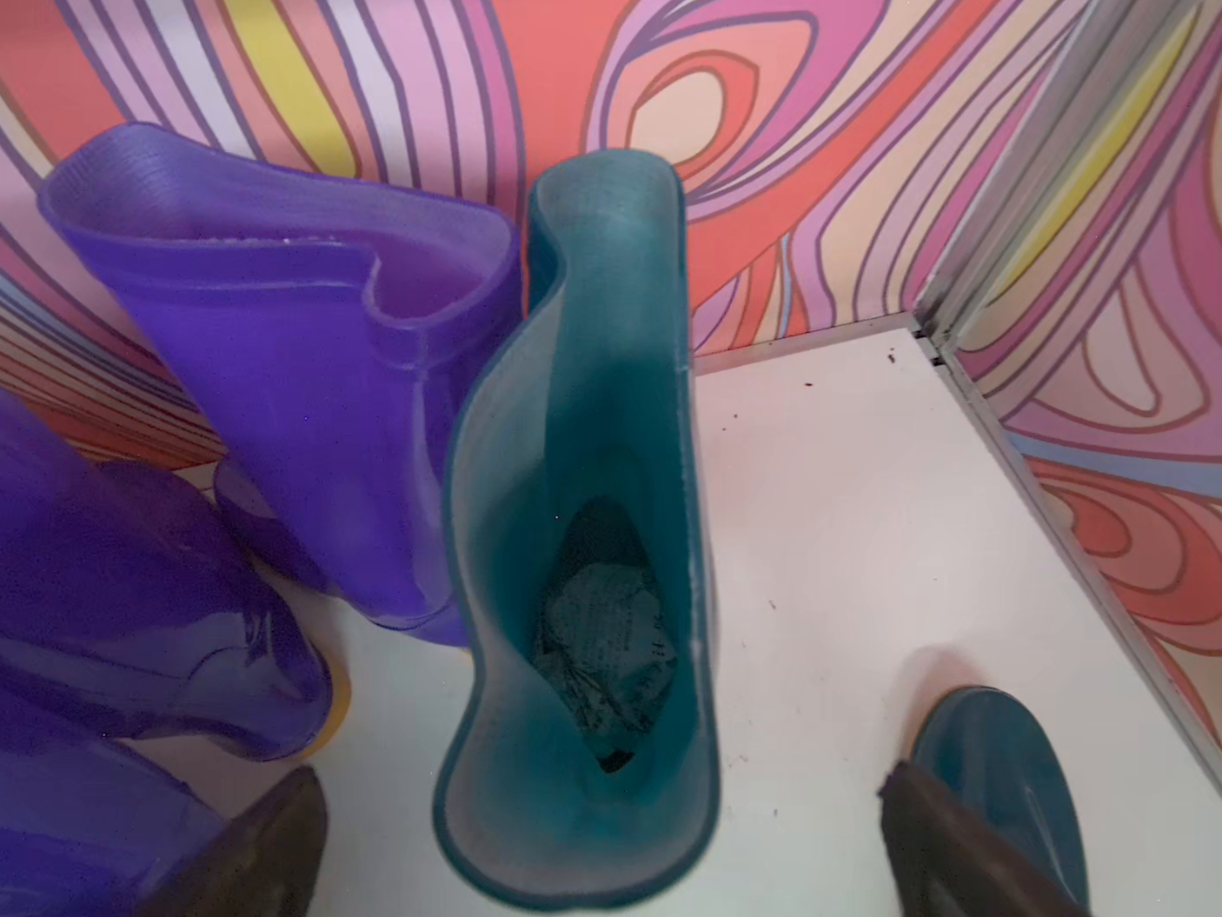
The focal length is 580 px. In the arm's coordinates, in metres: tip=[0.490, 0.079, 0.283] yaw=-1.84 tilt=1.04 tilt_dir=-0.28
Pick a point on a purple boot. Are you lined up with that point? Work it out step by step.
Purple boot: at (311, 323)
Spot straight below the gripper: (606, 850)
Error right in the picture ≈ -0.091 m
Error up in the picture ≈ 0.119 m
Picture right, in the arm's axes = (cos(yaw), sin(yaw)) = (cos(-1.84), sin(-1.84)) = (-0.266, -0.964)
Picture up, in the arm's axes = (-sin(yaw), cos(yaw)) = (0.964, -0.266)
Move = error right × picture right + error up × picture up = -0.091 × (-0.266, -0.964) + 0.119 × (0.964, -0.266) = (0.139, 0.056) m
Goal = tip + move = (0.490, 0.079) + (0.139, 0.056) = (0.629, 0.135) m
Distance to move = √(0.139² + 0.056²) = 0.150 m
Lined up (within 0.02 m)? 0.150 ≥ 0.02, so no
